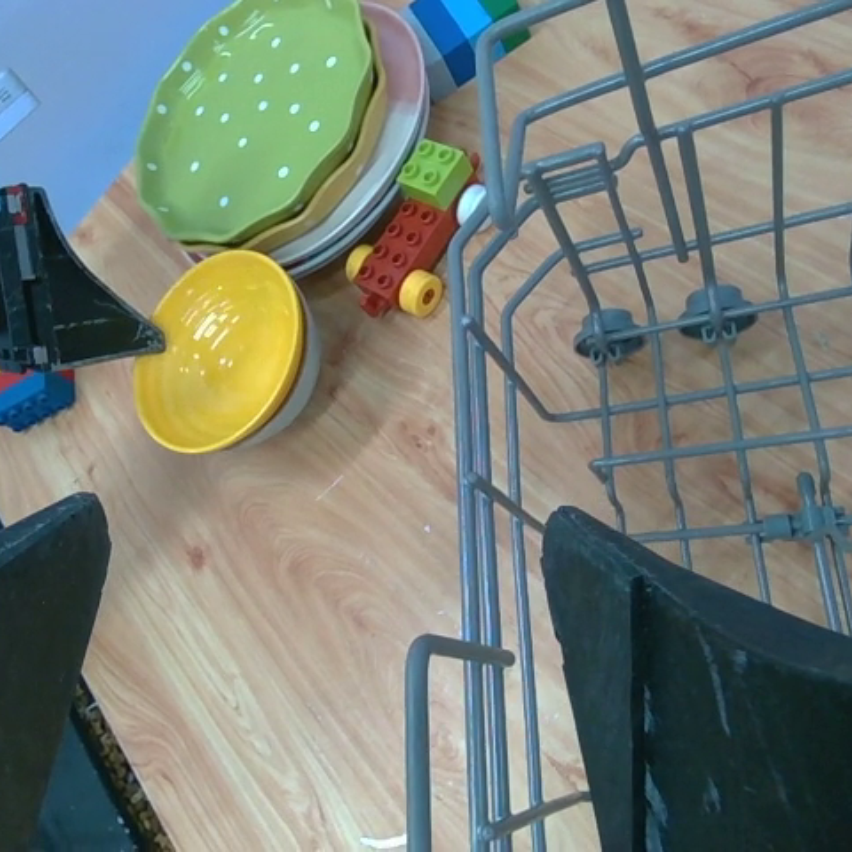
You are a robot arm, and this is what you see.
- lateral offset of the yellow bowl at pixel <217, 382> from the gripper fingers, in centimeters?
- I'd say 8.0 cm left.
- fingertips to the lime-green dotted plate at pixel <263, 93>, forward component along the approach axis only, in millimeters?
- Around 420 mm forward.
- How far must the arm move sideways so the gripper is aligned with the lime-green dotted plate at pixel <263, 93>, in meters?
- Estimate: 0.056 m left.
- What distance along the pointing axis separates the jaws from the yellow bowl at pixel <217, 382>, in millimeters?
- Roughly 245 mm ahead of the tips.
